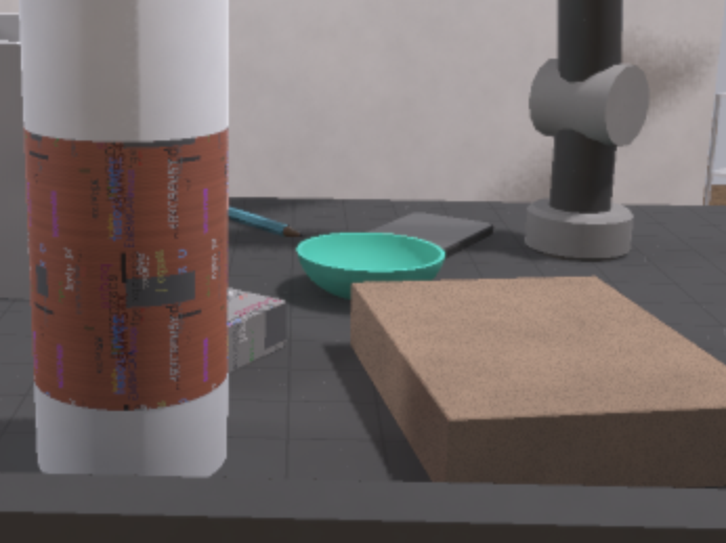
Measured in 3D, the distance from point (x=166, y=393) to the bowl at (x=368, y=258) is 35.6 cm.
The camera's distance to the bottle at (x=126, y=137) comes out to 43.4 cm.
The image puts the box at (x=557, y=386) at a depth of 51.6 cm.
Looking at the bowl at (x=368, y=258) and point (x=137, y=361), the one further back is the bowl at (x=368, y=258).
